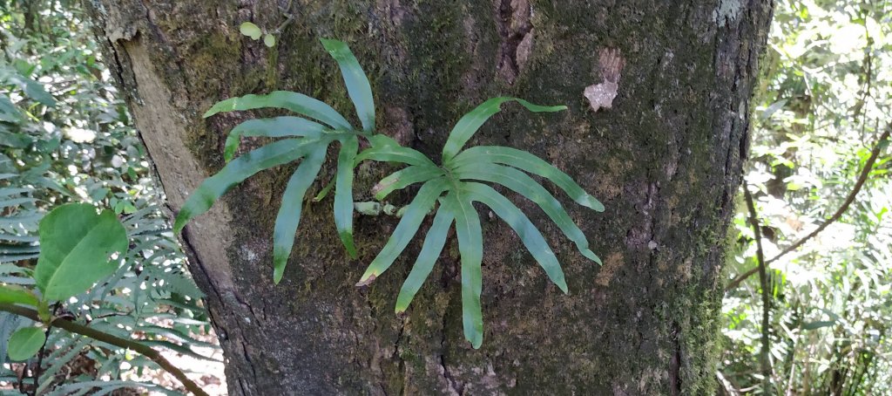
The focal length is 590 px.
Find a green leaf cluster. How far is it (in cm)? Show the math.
Location: (420, 168)
Edges: (206, 114), (584, 236)
Apparent size = sqrt((584 - 206)^2 + (236 - 114)^2) = 397 px
Physical size: about 31.3 cm
Distance = focal length * physical size / apparent size = 590 * 31.3 / 397 = 46.5 cm
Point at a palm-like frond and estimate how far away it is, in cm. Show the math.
Location: (462, 210)
Edges: (373, 260), (580, 187)
Apparent size = sqrt((580 - 373)^2 + (260 - 187)^2) = 219 px
Physical size: about 17.3 cm
Distance = focal length * physical size / apparent size = 590 * 17.3 / 219 = 46.6 cm
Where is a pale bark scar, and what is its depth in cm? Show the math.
Location: (608, 82)
Edges: (596, 111), (616, 48)
Apparent size = sqrt((616 - 596)^2 + (111 - 48)^2) = 66 px
Physical size: about 5.6 cm
Distance = focal length * physical size / apparent size = 590 * 5.6 / 66 = 50.1 cm
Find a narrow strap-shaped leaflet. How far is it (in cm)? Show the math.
Location: (469, 266)
Edges: (458, 191), (476, 347)
Apparent size = sqrt((476 - 458)^2 + (347 - 191)^2) = 157 px
Physical size: about 12.1 cm
Distance = focal length * physical size / apparent size = 590 * 12.1 / 157 = 45.5 cm
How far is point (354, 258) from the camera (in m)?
0.508
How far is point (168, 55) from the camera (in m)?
0.480
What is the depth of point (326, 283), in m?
0.527
